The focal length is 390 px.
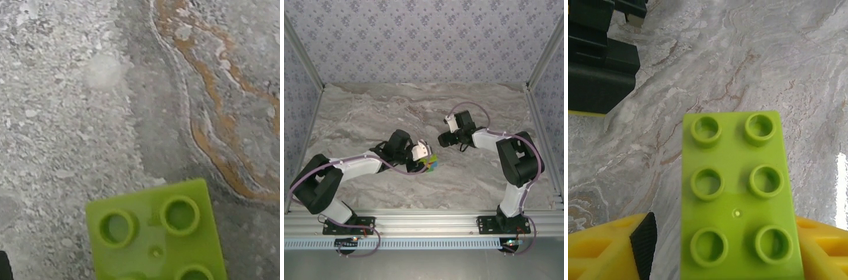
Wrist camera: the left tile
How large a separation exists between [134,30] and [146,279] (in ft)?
0.250

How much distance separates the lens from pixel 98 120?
125 millimetres

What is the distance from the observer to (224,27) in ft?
0.404

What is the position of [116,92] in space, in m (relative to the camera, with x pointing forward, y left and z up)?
(0.125, 0.007, 0.015)

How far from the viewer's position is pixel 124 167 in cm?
12.2

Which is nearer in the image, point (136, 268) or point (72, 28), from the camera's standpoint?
point (136, 268)

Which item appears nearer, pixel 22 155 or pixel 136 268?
pixel 136 268

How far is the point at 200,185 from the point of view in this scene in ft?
0.323

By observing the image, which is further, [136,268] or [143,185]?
[143,185]

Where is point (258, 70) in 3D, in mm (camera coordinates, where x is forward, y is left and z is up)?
(120, -37, 22)

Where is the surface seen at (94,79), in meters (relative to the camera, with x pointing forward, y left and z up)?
(0.127, 0.015, 0.019)

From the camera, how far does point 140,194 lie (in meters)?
0.100

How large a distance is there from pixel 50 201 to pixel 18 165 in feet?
0.051

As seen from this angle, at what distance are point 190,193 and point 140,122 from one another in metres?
0.034

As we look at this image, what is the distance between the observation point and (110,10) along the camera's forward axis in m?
0.130

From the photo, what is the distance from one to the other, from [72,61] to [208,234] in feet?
0.231

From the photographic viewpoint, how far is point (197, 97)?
121mm

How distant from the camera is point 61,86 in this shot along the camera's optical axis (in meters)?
0.129

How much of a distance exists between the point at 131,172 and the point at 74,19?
5.5 centimetres

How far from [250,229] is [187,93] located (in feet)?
0.146

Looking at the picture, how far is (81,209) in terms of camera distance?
122 mm
